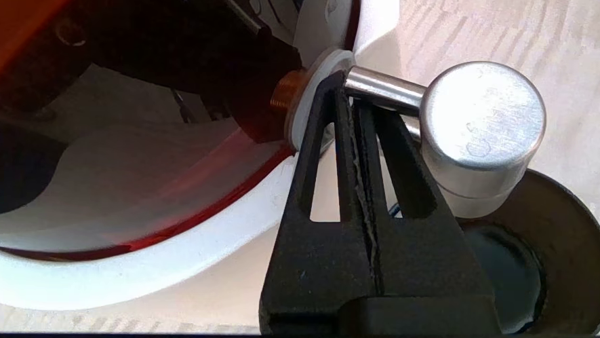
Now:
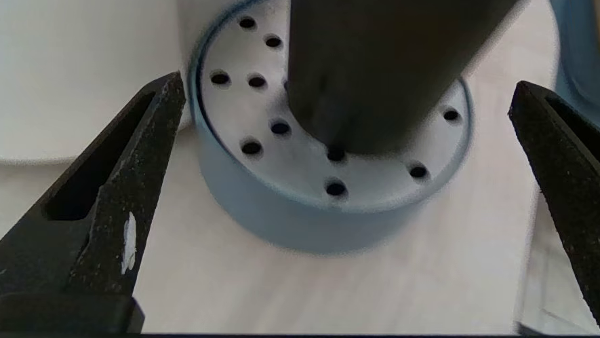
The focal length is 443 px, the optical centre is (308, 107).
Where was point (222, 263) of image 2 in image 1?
out of view
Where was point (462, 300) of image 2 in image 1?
out of view
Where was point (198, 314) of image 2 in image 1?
out of view
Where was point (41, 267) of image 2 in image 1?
on the gripper
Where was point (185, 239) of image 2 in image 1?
out of view
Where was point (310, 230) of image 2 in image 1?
out of view
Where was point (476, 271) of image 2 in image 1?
out of view
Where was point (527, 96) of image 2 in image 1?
on the gripper
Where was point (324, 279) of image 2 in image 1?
out of view
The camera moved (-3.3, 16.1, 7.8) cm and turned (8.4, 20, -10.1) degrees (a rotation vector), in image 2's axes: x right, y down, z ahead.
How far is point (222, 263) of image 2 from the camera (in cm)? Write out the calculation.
In image 1: out of view, so can't triangulate
Estimated depth ~ 18.7 cm
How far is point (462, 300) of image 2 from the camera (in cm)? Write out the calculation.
In image 1: out of view, so can't triangulate
Estimated depth ~ 19.4 cm
